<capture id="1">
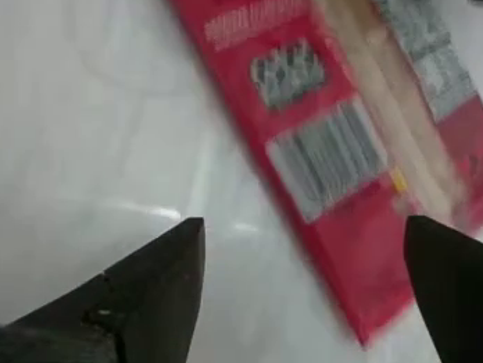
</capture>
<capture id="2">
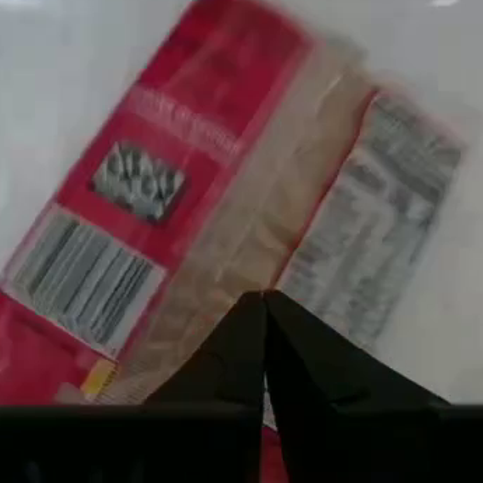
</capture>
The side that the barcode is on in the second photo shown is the left.
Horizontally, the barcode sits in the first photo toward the right.
